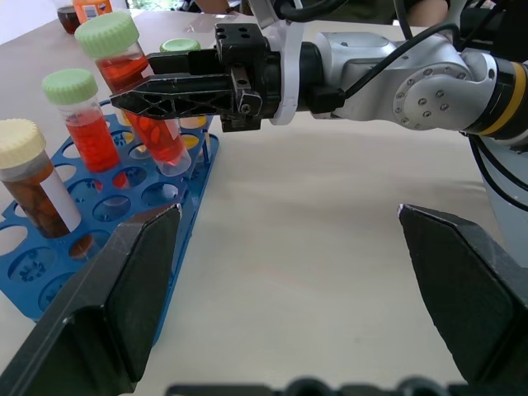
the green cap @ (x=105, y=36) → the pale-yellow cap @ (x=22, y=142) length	8 cm
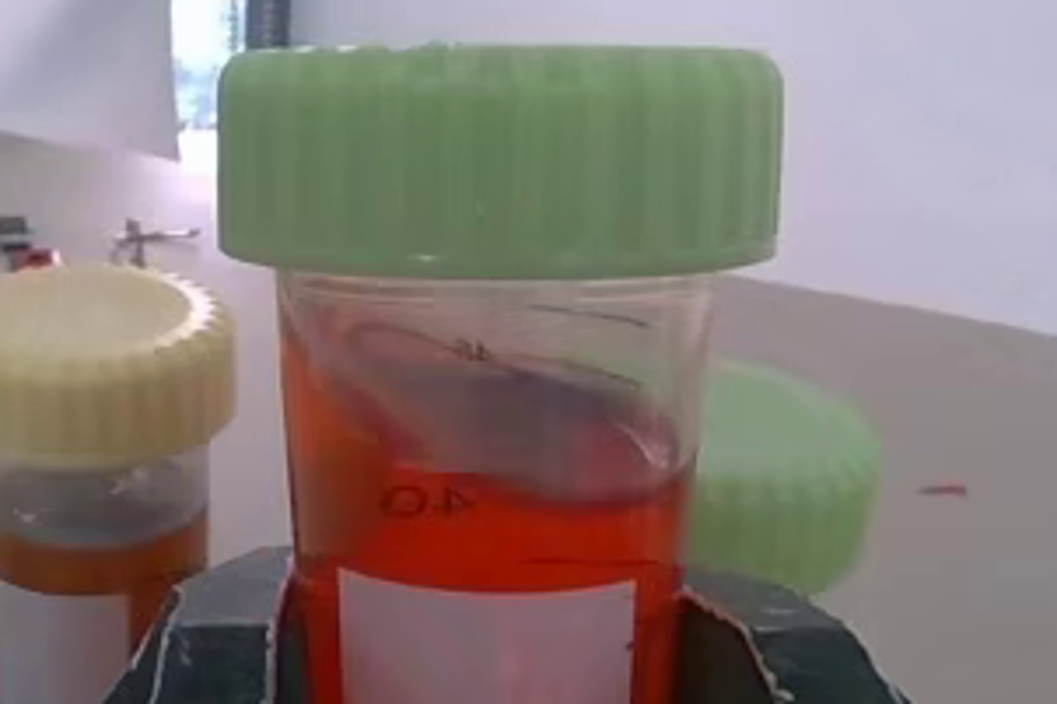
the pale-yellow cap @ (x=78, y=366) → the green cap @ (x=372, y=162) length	7 cm
